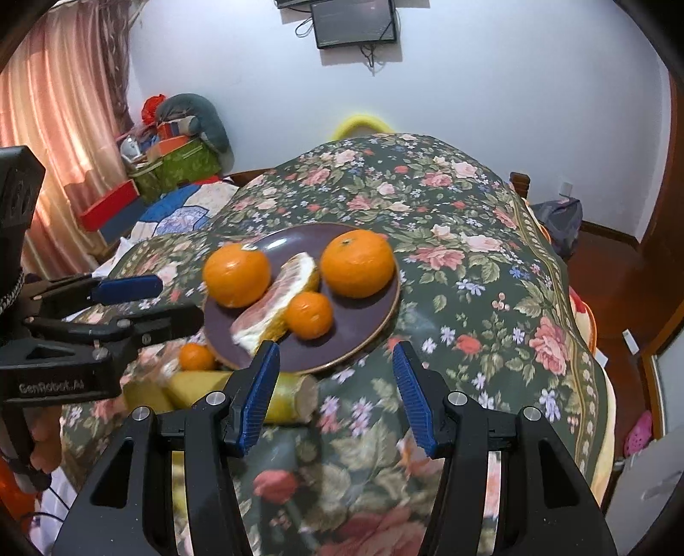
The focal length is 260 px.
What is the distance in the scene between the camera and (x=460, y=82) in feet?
2.947

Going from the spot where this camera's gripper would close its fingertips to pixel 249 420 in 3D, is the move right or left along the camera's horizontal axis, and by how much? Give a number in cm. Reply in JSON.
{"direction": "left", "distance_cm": 2.7}

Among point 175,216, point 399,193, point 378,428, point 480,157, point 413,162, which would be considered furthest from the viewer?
point 480,157

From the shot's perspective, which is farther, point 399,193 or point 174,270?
point 399,193

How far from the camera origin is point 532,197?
118.1cm

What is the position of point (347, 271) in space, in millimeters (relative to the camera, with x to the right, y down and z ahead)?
(11, -10, 209)

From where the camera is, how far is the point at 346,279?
0.691 feet

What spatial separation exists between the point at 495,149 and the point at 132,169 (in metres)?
2.165

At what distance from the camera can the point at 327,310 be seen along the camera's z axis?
0.652 ft

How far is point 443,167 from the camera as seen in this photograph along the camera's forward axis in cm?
47.9

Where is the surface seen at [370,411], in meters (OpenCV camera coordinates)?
(0.024, 0.083, 0.158)

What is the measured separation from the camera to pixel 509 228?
347mm

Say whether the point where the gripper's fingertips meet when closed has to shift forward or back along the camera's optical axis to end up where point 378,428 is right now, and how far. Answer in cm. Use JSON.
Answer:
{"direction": "forward", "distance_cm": 2.0}

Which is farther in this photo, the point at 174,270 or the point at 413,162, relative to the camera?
the point at 413,162

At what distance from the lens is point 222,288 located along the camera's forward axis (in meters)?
0.221

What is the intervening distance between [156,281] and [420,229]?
31.1 centimetres

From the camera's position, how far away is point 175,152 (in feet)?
3.924

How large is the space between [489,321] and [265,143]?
1.604 m

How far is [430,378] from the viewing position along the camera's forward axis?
0.082 m

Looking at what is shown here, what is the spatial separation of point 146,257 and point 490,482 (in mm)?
541

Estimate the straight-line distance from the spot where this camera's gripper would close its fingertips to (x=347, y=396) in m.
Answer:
0.057

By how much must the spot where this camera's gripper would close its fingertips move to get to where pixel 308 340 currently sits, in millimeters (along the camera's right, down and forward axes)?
(-22, 9, 82)

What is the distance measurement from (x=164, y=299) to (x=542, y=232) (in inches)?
23.96

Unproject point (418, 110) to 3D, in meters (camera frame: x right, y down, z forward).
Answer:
(0.424, -0.873, 1.080)

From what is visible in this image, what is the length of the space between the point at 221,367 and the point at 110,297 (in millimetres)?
109

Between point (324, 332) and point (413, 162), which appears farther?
point (413, 162)

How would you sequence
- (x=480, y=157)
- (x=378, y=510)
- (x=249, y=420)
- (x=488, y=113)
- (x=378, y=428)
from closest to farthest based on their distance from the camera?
(x=249, y=420) → (x=378, y=510) → (x=378, y=428) → (x=488, y=113) → (x=480, y=157)
